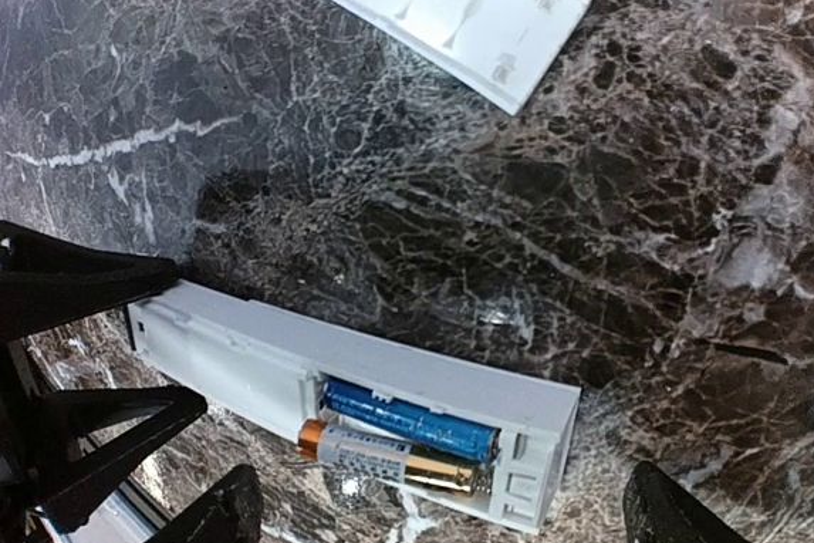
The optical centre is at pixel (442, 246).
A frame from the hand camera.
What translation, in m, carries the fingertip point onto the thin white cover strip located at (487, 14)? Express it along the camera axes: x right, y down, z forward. 0.009, -0.100, -0.001
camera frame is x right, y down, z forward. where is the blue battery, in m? 0.005, 0.040, 0.097
